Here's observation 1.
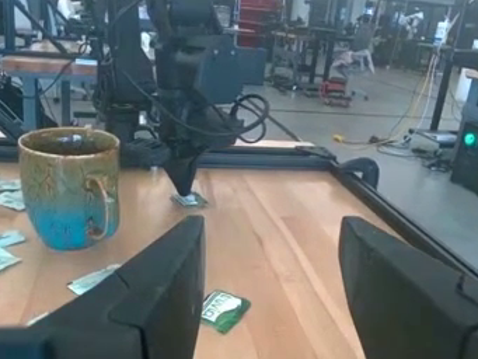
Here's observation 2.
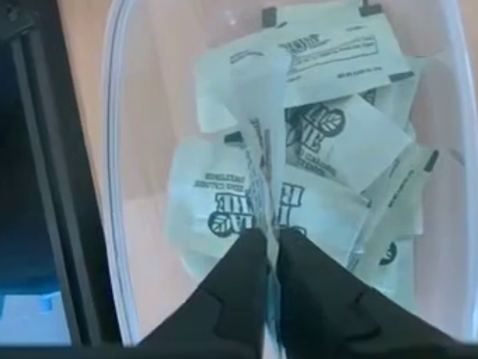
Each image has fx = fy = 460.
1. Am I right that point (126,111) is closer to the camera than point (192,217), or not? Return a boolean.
False
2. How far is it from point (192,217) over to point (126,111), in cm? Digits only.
7.3
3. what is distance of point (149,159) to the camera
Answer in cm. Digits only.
18.9
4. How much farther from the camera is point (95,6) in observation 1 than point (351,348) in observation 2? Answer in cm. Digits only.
59.6
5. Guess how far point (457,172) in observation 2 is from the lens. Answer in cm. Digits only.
13.8
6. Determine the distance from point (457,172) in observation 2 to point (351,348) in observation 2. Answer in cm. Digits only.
9.5
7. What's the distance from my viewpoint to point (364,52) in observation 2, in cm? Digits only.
13.4
